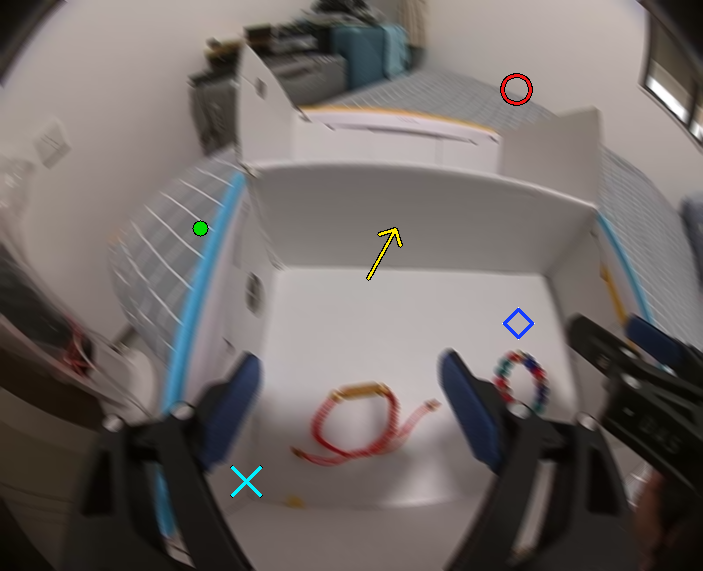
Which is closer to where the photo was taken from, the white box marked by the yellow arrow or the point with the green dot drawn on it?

The white box marked by the yellow arrow.

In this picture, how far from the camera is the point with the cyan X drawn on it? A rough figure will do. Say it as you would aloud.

Sixteen centimetres.

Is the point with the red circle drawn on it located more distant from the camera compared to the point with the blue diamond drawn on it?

Yes.

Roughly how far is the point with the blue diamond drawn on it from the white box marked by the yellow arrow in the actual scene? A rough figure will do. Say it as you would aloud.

Sixteen centimetres.

